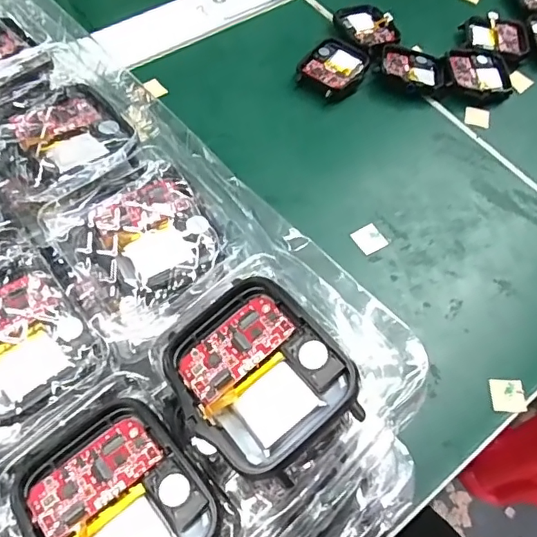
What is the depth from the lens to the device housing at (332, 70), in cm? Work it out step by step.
Edges: (305, 55), (358, 85)
Physical span across the line of sight ≈ 4.0 cm
Apparent span = sqrt((358 - 305)^2 + (85 - 55)^2) = 61 px
Focal length ≈ 520 px
Depth = focal length * physical span / apparent span = 520 * 4.0 / 61 = 34.1 cm
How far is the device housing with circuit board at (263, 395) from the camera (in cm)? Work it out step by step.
Edges: (165, 349), (292, 486)
Physical span across the line of sight ≈ 4.7 cm
Apparent span = sqrt((292 - 165)^2 + (486 - 349)^2) = 187 px
Depth = focal length * physical span / apparent span = 520 * 4.7 / 187 = 13.1 cm
